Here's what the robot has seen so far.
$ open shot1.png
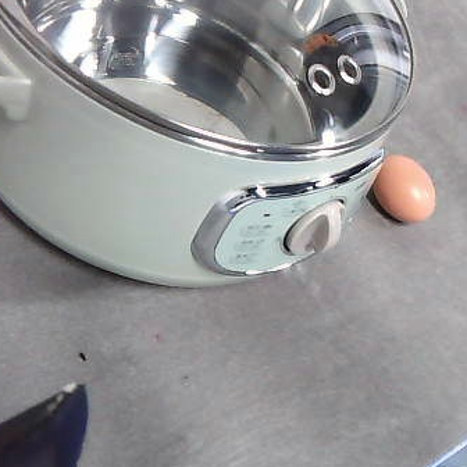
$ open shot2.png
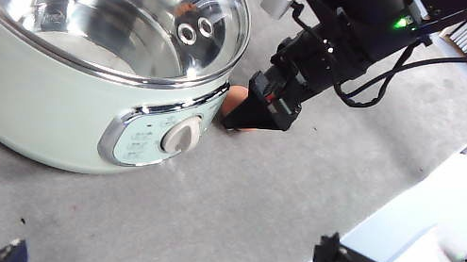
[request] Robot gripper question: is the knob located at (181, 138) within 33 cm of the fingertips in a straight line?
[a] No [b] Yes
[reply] b
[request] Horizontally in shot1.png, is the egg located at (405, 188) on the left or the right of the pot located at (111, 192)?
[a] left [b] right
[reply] b
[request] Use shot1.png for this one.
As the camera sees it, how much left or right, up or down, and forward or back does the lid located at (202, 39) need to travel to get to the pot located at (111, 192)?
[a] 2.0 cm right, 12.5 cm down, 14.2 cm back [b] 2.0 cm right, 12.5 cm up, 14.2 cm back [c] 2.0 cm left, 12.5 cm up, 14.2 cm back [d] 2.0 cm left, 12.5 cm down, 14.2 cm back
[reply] d
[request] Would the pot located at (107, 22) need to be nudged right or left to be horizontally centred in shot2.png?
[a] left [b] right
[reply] b
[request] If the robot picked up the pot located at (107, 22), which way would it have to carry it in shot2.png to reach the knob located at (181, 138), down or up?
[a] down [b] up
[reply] a
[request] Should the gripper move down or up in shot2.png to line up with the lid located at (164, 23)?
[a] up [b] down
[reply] a
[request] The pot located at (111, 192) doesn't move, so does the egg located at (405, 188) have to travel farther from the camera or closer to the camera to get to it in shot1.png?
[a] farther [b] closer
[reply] b
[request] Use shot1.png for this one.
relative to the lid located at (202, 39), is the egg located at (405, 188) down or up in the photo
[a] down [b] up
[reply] a
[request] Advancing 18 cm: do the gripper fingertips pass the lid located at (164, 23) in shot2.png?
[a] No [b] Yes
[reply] a
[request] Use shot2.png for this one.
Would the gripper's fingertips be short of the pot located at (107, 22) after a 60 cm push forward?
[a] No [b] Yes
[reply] a
